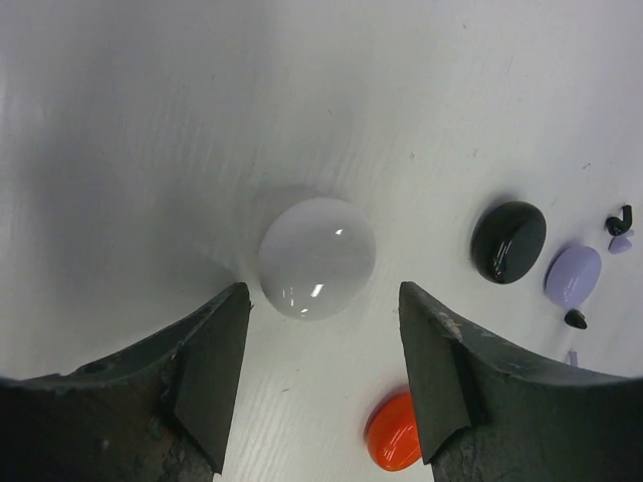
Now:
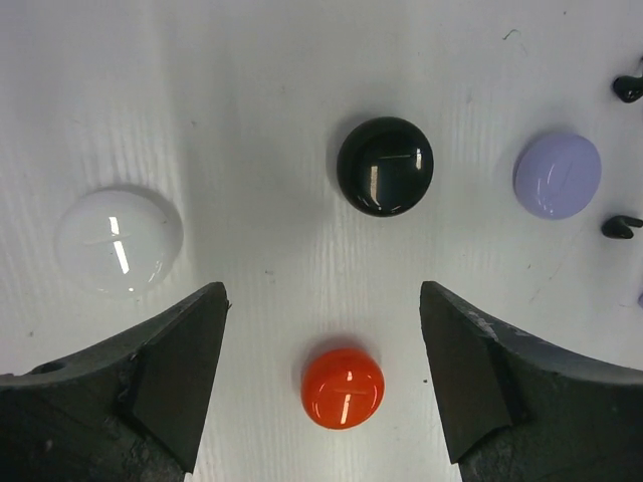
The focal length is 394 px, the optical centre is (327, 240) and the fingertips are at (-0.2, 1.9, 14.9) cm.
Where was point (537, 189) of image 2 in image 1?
[568, 283]
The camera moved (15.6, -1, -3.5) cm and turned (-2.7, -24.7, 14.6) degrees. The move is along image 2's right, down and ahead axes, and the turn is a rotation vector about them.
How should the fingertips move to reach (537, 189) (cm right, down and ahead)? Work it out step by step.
Same point in image 1: (568, 283)
Lens distortion: small
Without the rotation = (568, 283) rotated by (2.7, 24.7, -14.6) degrees = (915, 157)
Disparity in x = 915 - 537 = 378 px
Pixels from centre = 915 - 327 = 588 px
Depth = (focal length × move right - pixels from centre × move ahead) / disparity = (394 × 15.6 - 588 × (-3.5)) / 378 = (6146.4 - (-2058)) / 378 = 8204.4 / 378 = 21.7 cm
Right of the camera = (x - centre x) × depth / focal length = (537 - 327) × 21.7 / 394 = 11.6 cm
Down from the camera = (y - centre y) × depth / focal length = (189 - 240) × 21.7 / 394 = -2.8 cm
From the fingertips = (right, down, depth) - fingertips = (11.6, -2.8, 21.7) - (-0.2, 1.9, 14.9) = (11.8, -4.7, 6.8) cm
If I closed now, would that point be between the fingertips? no
